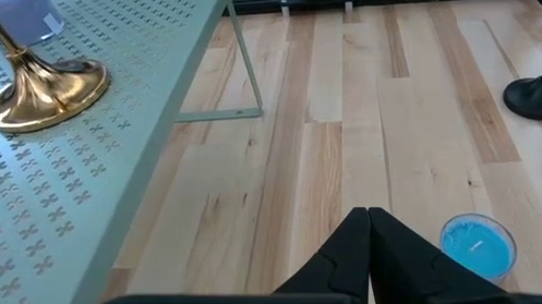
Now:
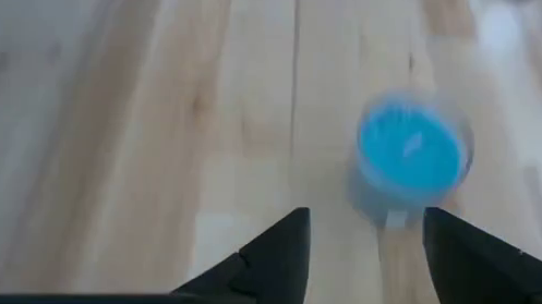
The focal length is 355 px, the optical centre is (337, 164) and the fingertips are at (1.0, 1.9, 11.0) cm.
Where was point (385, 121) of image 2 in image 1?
[457, 233]
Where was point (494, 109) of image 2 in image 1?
[537, 213]
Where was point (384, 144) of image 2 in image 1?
[457, 246]
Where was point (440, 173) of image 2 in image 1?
[497, 263]
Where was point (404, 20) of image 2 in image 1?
[460, 153]
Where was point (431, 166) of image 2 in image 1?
[491, 259]
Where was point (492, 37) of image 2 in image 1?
[529, 158]
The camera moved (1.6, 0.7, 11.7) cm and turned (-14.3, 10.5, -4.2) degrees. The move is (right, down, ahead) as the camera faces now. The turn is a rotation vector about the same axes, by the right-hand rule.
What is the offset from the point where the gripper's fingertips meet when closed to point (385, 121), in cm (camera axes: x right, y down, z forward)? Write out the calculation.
In image 1: (457, 233)
Lens distortion: small
With the camera's turn undone = (457, 233) rotated by (14.3, -10.5, 4.2) degrees = (384, 148)
Disparity in y = 148 - 121 = 27 px
Pixels from centre = 148 - 164 = -16 px
Depth = (focal length * move down - pixels from centre * move ahead) / disparity = (355 * 0.7 - (-16) * 11.7) / 27 = (248.5 - (-187.2)) / 27 = 435.7 / 27 = 16.1 cm
Right of the camera = (x - centre x) * depth / focal length = (385 - 337) * 16.1 / 355 = 2.2 cm
Down from the camera = (y - centre y) * depth / focal length = (121 - 164) * 16.1 / 355 = -2.0 cm
From the fingertips = (right, down, depth) - fingertips = (2.2, -2.0, 16.1) - (1.0, 1.9, 11.0) = (1.2, -3.9, 5.1) cm
Would closing now pinch that exact spot? no
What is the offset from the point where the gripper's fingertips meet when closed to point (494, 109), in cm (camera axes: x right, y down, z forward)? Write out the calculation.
In image 1: (537, 213)
Lens distortion: small
With the camera's turn undone = (537, 213) rotated by (14.3, -10.5, 4.2) degrees = (457, 134)
Disparity in x = 457 - 494 = -37 px
Pixels from centre = 457 - 337 = 120 px
Depth = (focal length * move right - pixels from centre * move ahead) / disparity = (355 * 1.6 - 120 * 11.7) / (-37) = (568 - 1404) / (-37) = -836 / (-37) = 22.6 cm
Right of the camera ≈ 10.1 cm
Down from the camera ≈ -3.5 cm
From the fingertips = (right, down, depth) - fingertips = (10.1, -3.5, 22.6) - (1.0, 1.9, 11.0) = (9.1, -5.4, 11.6) cm
Would closing now pinch that exact spot? no
